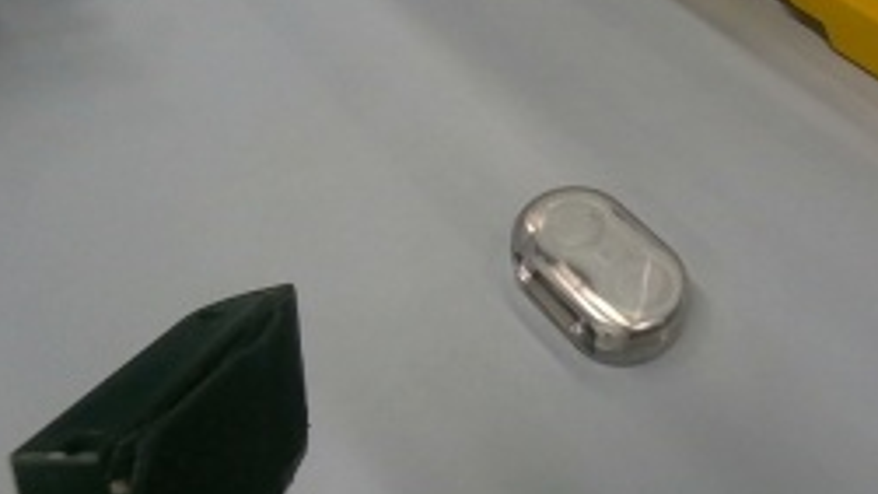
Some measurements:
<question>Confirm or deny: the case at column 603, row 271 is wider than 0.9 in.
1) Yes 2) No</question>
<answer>1)</answer>
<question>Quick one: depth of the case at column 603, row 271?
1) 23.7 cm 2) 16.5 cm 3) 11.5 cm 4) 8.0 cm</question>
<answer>1)</answer>
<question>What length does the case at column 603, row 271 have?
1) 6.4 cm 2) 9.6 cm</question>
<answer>1)</answer>
